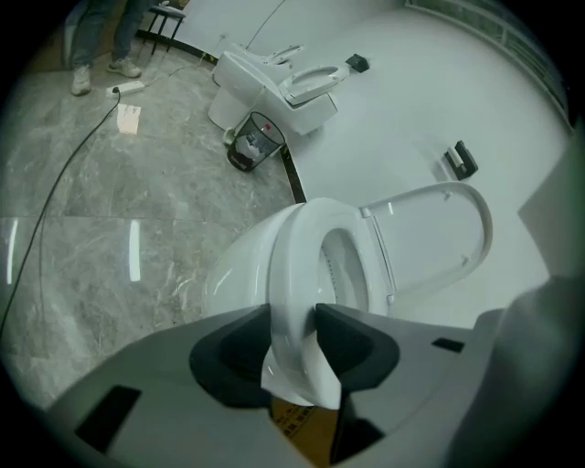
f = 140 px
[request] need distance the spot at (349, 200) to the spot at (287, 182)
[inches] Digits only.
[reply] 21.4
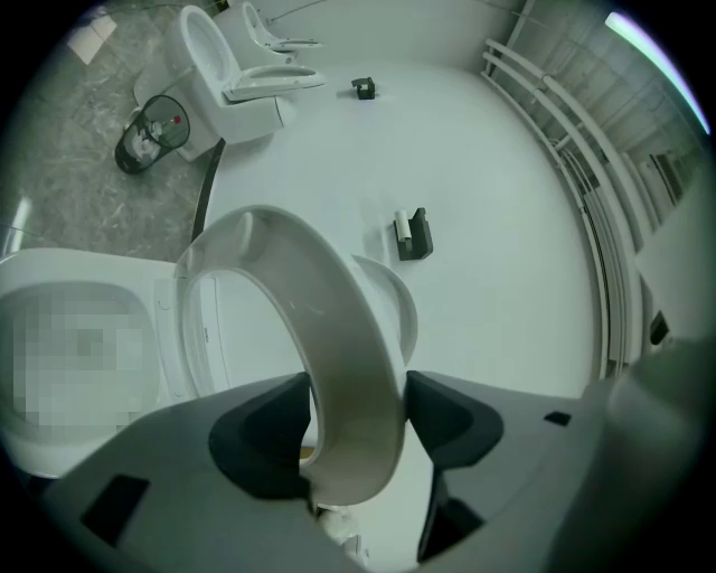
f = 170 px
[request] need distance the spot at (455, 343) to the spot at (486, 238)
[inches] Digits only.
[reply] 19.5
